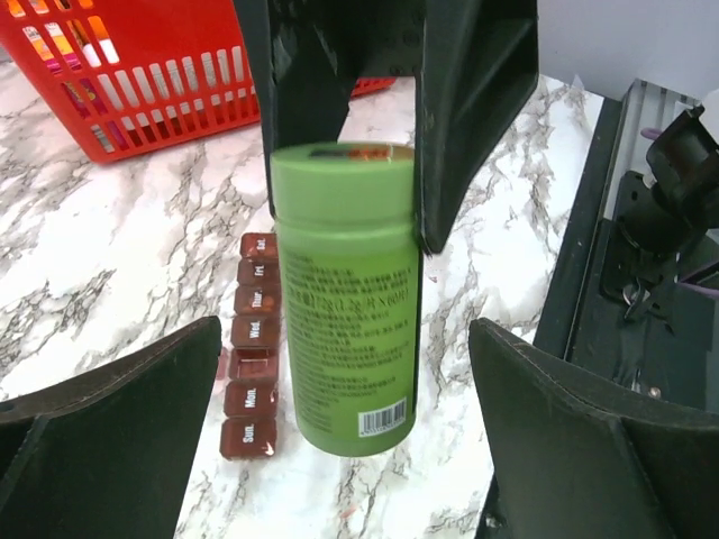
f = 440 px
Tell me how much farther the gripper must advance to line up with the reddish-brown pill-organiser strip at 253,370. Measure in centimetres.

8.4

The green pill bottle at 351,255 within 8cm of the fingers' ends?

Yes.

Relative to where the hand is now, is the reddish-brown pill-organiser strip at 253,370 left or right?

left

